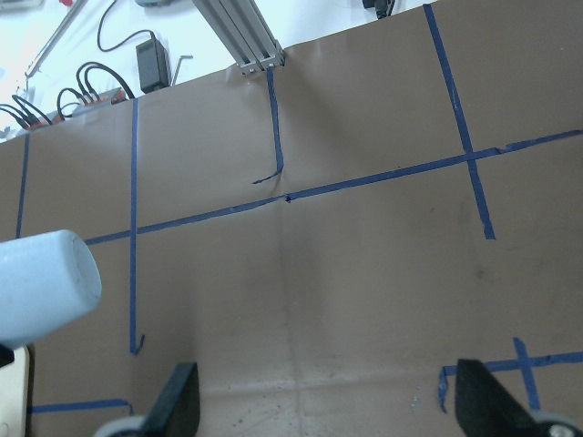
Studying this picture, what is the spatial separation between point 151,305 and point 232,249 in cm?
14.4

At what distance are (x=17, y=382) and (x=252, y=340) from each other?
1.302 feet

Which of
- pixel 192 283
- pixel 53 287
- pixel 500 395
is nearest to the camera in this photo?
pixel 500 395

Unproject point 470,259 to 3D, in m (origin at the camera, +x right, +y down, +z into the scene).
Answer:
(0.202, 0.047, 0.483)

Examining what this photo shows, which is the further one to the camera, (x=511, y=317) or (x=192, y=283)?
(x=192, y=283)

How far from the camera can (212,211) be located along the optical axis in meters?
0.612

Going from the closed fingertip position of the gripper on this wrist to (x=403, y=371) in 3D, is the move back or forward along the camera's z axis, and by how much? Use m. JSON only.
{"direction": "forward", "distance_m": 0.315}

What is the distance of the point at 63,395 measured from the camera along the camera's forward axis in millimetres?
613

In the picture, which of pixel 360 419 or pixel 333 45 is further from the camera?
pixel 333 45

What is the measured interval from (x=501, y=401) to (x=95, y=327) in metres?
0.628

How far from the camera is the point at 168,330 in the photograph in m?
0.585

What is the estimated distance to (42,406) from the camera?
62.0cm

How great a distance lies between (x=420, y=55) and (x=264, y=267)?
0.353 meters

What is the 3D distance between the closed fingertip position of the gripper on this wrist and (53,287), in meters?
0.206

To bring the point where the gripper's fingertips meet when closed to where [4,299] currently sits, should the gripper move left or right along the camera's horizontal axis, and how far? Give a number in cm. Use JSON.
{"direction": "left", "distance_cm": 19.5}

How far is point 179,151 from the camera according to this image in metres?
0.659

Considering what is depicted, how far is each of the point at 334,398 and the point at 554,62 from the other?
1.577 feet

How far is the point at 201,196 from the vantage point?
0.625 meters

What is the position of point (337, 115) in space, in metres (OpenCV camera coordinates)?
(0.061, -0.143, 0.588)

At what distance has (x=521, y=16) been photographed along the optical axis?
0.539 m

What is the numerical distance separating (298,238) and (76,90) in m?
0.600

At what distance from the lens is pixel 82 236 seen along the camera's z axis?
2.227ft

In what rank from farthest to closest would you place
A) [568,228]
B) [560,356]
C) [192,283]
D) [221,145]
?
[221,145] > [192,283] > [568,228] > [560,356]

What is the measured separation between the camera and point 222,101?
2.159 feet

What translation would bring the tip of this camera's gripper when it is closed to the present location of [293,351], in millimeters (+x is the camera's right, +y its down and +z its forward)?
(-11, 106, 361)

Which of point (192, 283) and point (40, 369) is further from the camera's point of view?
point (40, 369)

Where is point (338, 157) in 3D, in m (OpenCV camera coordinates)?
(0.060, -0.082, 0.570)
